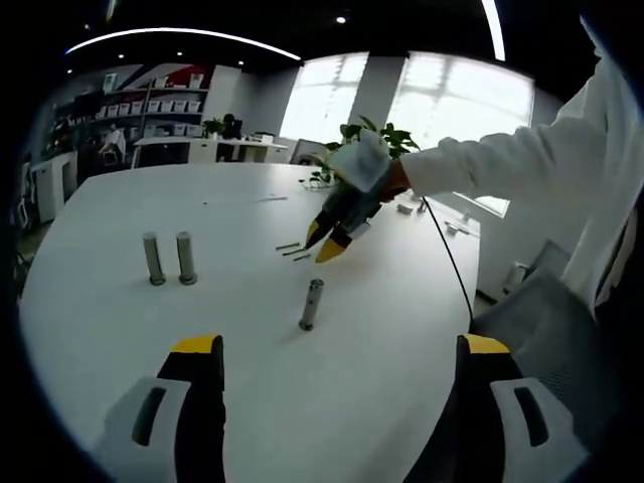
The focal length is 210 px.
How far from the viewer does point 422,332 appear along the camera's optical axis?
26.5 centimetres

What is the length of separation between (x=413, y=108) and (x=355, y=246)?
8.608 ft

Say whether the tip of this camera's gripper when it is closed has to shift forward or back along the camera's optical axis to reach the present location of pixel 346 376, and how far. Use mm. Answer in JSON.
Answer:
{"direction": "forward", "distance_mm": 67}

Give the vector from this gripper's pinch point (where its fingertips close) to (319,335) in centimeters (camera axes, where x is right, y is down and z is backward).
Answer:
(-2.2, 4.2, -10.8)

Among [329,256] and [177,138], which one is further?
[177,138]

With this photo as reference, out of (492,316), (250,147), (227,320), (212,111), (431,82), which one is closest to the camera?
(227,320)

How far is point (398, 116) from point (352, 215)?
8.929ft

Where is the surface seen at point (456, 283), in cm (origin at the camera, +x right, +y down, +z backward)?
(27.6, 8.6, -43.0)

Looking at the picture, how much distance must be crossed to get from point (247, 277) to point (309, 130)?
386.5cm

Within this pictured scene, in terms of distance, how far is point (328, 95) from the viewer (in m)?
3.052

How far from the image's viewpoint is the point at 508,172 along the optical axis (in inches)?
8.61

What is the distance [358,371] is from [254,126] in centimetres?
574.3

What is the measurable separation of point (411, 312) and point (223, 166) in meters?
0.996

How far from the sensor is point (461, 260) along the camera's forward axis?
1.915 feet

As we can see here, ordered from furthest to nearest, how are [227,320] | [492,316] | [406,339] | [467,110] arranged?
[467,110] > [492,316] > [406,339] > [227,320]

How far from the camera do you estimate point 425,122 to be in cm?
212.9

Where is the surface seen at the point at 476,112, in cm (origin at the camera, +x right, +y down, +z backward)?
(161.3, -154.3, -169.1)

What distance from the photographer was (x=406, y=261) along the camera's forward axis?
459 mm

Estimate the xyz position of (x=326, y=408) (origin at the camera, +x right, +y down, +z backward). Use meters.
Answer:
(-0.009, 0.142, -0.147)

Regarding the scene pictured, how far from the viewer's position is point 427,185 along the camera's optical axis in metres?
0.290

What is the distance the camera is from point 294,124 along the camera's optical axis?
12.051 ft

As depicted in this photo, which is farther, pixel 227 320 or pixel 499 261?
pixel 499 261

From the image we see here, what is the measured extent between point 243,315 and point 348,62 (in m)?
4.056

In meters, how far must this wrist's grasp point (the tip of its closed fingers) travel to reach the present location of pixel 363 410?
0.100

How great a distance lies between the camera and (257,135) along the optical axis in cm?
340.8

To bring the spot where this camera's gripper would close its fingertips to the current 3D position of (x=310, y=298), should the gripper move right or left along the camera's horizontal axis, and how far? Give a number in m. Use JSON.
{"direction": "left", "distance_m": 0.029}
